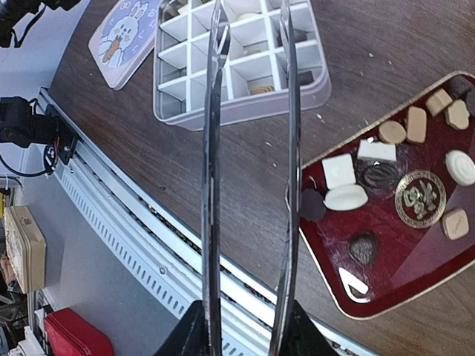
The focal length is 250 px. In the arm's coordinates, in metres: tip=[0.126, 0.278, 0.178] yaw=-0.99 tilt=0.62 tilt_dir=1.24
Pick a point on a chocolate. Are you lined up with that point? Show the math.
Chocolate: pixel (364, 245)
Where the gripper would land if lowered straight down: (308, 242)
Offset right in the picture ~ 0.053 m
Offset up in the picture ~ -0.004 m
Picture right, in the arm's axes = (cos(yaw), sin(yaw)) = (cos(-0.99), sin(-0.99)) = (0.549, -0.836)
Picture up, in the arm's axes = (-sin(yaw), cos(yaw)) = (0.836, 0.549)
Move = offset right * picture right + offset up * picture up = 0.053 * (0.549, -0.836) + (-0.004) * (0.836, 0.549) = (0.026, -0.047) m
New position = tip + move = (0.126, 0.278) + (0.026, -0.047) = (0.152, 0.231) m
Distance to move = sqrt(0.026**2 + (-0.047)**2) = 0.054 m
Lined up (within 0.02 m)? 0.054 >= 0.02, so no
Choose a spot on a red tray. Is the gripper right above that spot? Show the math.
Red tray: pixel (418, 259)
Where the gripper would land if lowered straight down: (308, 242)
Offset right in the picture ~ 0.112 m
Offset up in the picture ~ -0.024 m
Picture right, in the arm's axes = (cos(yaw), sin(yaw)) = (cos(-0.99), sin(-0.99)) = (0.549, -0.836)
Picture up, in the arm's axes = (-sin(yaw), cos(yaw)) = (0.836, 0.549)
Move = offset right * picture right + offset up * picture up = 0.112 * (0.549, -0.836) + (-0.024) * (0.836, 0.549) = (0.041, -0.107) m
New position = tip + move = (0.126, 0.278) + (0.041, -0.107) = (0.167, 0.171) m
Distance to move = sqrt(0.041**2 + (-0.107)**2) = 0.115 m
Lined up (within 0.02 m)? 0.115 >= 0.02, so no
